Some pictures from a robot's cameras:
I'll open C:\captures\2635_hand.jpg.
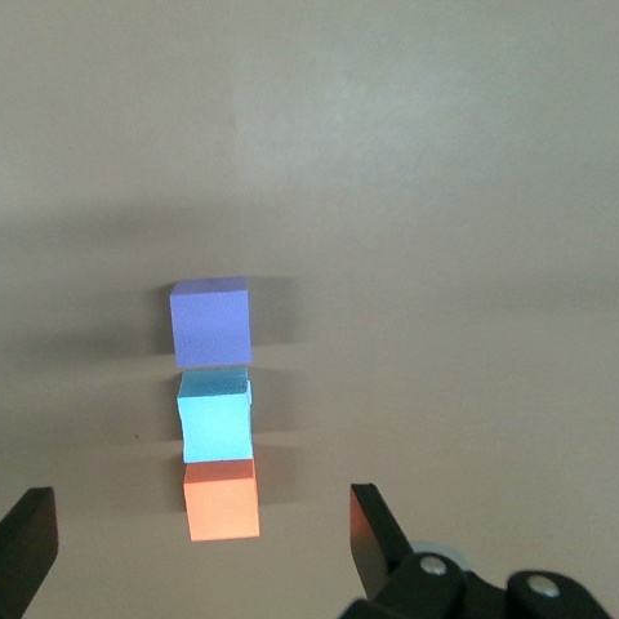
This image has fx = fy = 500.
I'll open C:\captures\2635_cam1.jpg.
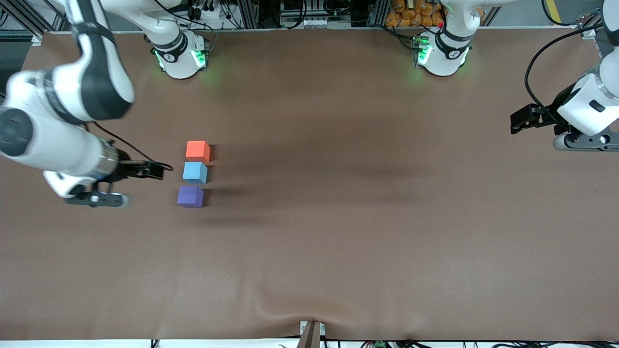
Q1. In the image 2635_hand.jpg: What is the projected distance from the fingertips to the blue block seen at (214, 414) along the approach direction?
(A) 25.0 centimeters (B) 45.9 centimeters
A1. A

